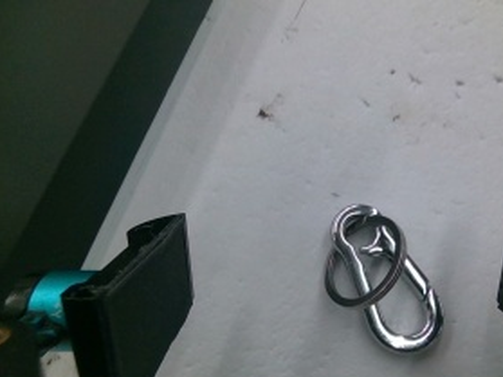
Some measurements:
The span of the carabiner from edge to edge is 0.027 m.
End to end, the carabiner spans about 0.047 m.
